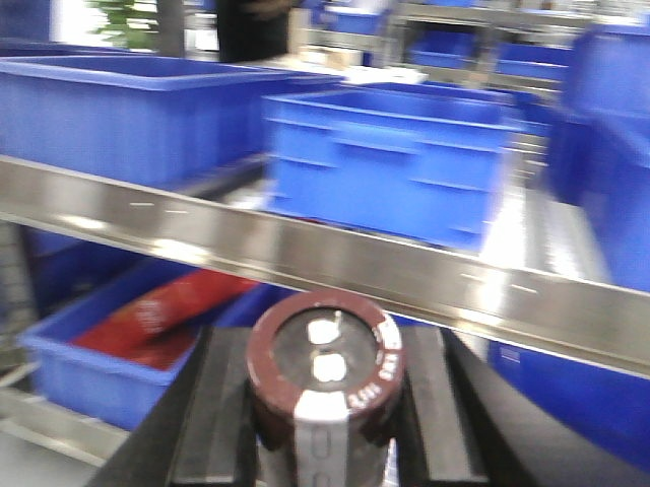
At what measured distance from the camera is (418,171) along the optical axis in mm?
632

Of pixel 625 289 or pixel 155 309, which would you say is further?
pixel 155 309

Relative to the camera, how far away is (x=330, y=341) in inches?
4.02

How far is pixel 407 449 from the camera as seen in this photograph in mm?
92

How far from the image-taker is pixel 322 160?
2.197ft

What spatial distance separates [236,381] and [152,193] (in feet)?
2.07

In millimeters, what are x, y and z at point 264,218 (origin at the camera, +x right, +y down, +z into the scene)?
(-77, -11, 635)

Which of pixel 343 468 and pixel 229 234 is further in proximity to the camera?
pixel 229 234

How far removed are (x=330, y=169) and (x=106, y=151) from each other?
325mm

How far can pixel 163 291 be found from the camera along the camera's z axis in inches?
49.74

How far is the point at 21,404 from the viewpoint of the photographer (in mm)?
1082

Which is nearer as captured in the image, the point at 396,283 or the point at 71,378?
the point at 396,283

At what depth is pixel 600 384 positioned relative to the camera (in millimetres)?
1053

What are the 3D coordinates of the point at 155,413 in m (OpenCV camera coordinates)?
(-0.030, 0.034, 0.091)

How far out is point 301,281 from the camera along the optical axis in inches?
25.77

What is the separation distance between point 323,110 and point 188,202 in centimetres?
22.2

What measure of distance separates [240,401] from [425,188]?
56.5cm

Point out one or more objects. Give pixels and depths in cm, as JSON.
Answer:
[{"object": "blue plastic bin", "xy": [392, 168], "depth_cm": 64.0}, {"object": "stainless-steel shelf rail", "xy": [306, 255], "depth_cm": 63.8}]
